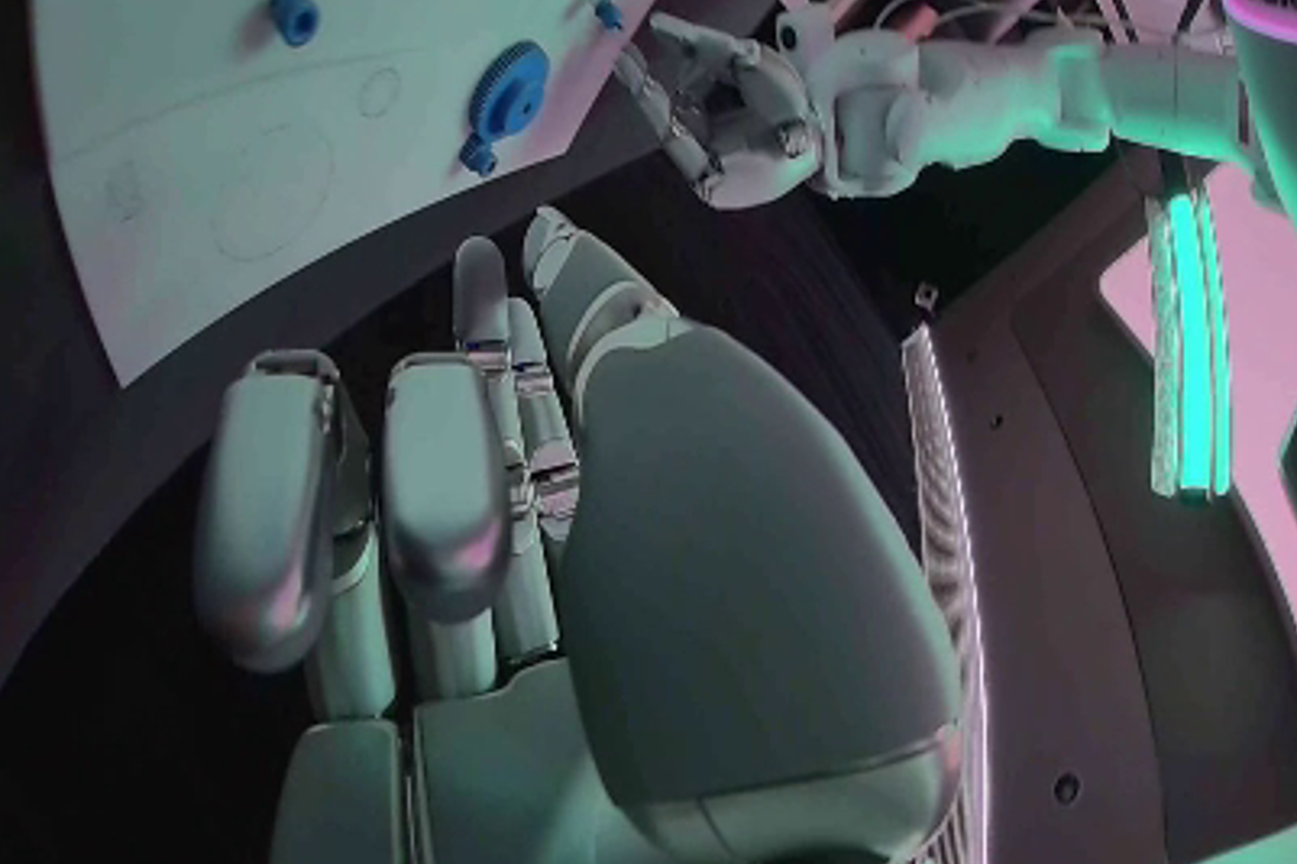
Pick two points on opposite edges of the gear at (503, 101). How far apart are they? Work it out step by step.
Real span ≈ 5.9 cm
Opposite edges: (476, 129), (547, 58)
Apparent span = sqrt((547 - 476)^2 + (129 - 58)^2) = 100 px
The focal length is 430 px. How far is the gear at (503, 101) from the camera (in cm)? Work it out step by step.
Distance from the camera = focal length * real span / apparent span = 430 * 5.9 / 100 = 25.4 cm
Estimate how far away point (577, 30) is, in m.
0.26
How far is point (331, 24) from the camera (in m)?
0.12
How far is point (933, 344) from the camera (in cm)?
287.1
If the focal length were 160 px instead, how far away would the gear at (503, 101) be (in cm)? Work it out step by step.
Distance from the camera = focal length * real span / apparent span = 160 * 5.9 / 100 = 9.4 cm
